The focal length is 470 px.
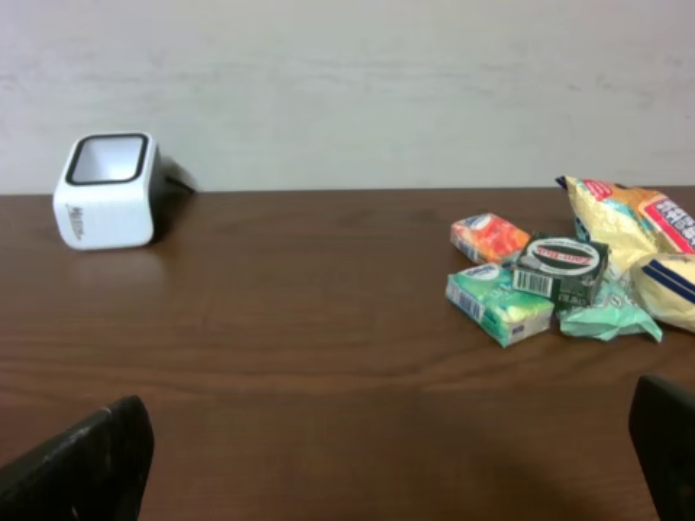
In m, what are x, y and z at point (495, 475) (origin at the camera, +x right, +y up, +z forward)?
(0.086, -0.124, 0.264)

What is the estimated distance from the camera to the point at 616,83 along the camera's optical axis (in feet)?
1.76

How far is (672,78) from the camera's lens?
535mm

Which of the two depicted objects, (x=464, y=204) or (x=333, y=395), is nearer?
(x=333, y=395)

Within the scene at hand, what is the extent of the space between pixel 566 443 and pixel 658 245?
22.5cm

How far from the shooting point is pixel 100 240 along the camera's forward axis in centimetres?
47.1

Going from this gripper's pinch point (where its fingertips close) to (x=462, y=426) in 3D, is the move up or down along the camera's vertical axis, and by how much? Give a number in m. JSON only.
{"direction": "down", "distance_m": 0.071}

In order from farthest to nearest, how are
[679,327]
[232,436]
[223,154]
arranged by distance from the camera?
1. [223,154]
2. [679,327]
3. [232,436]

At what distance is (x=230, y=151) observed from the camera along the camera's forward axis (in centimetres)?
57.9

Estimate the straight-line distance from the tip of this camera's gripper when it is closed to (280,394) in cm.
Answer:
24.0

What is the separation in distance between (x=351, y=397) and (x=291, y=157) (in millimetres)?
350

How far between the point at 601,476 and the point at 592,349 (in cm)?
11.4

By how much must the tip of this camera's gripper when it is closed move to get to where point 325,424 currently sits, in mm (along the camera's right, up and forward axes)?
(-20, -70, 204)

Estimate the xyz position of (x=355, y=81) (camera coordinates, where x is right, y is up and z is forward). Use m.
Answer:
(0.010, 0.202, 0.529)

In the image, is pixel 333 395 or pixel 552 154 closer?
pixel 333 395

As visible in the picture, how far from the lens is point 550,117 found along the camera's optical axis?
0.56 m

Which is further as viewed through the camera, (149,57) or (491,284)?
(149,57)

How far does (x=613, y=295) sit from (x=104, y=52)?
1.824 feet

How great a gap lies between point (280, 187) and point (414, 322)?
0.30 metres

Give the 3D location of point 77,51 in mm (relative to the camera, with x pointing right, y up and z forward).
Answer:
(-288, 224, 518)

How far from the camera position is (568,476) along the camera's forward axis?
0.856 ft

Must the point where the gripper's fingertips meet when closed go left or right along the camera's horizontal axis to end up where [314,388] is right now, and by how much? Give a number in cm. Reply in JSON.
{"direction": "left", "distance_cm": 2.8}

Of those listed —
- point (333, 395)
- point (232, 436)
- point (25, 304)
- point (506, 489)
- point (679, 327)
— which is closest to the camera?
point (506, 489)

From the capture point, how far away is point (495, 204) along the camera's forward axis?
1.867 feet

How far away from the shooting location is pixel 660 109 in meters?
0.55

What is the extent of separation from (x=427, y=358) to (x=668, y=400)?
0.899ft

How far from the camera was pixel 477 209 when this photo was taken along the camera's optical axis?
56.2 centimetres
